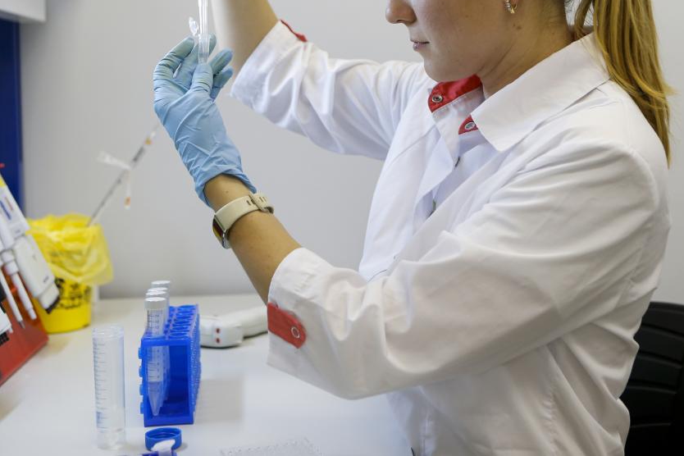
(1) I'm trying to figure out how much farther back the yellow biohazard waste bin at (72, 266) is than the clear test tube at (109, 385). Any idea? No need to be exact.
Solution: 0.3 m.
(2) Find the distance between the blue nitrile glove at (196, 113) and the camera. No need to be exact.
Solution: 1.0 m.
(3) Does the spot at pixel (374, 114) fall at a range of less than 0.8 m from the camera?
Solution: Nope.
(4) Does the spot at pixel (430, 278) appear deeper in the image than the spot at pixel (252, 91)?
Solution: Nope.
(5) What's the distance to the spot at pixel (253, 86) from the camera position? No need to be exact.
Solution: 1.3 m.
